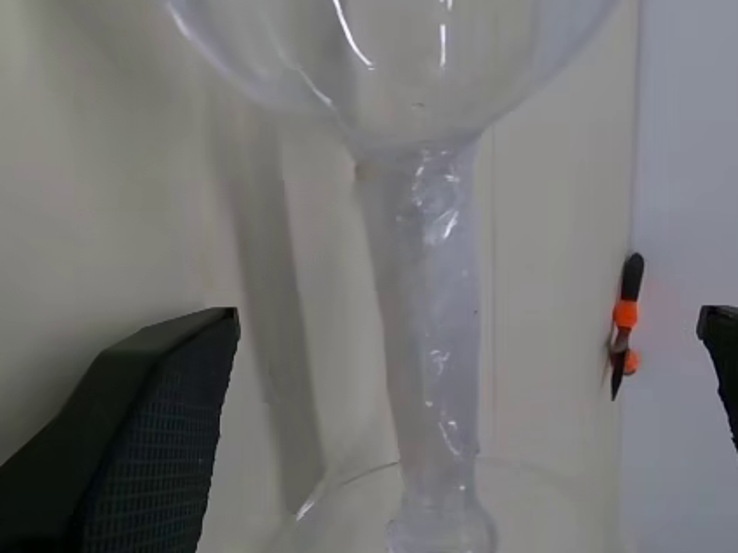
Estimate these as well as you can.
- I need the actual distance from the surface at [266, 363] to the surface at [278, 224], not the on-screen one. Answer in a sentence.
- Going straight from the surface at [266, 363] to the surface at [278, 224] covers 27 millimeters.
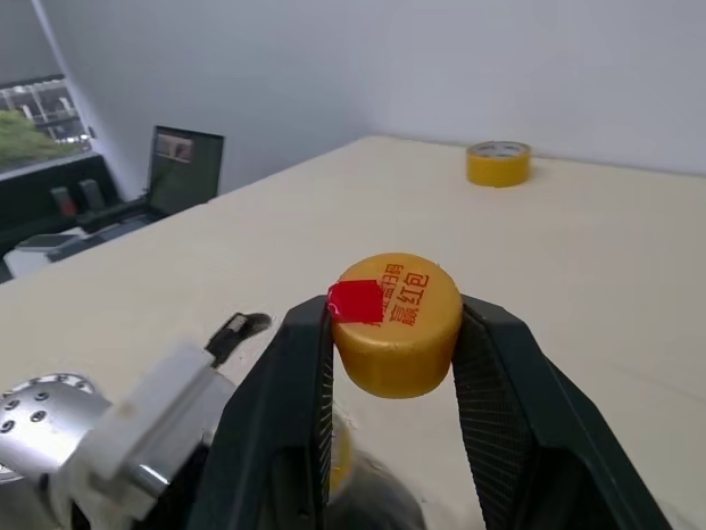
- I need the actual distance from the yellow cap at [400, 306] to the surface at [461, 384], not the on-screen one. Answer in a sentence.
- Going straight from the yellow cap at [400, 306] to the surface at [461, 384] covers 20 millimeters.
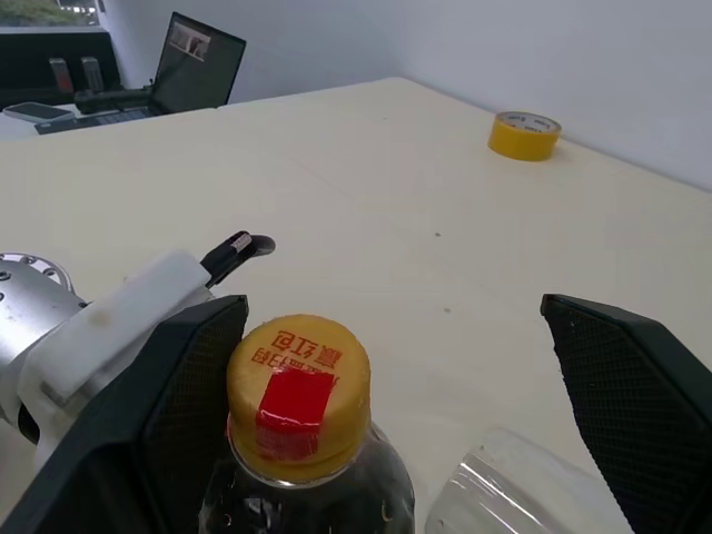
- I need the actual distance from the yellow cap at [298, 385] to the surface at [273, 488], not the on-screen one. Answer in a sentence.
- Going straight from the yellow cap at [298, 385] to the surface at [273, 488] covers 23 millimeters.
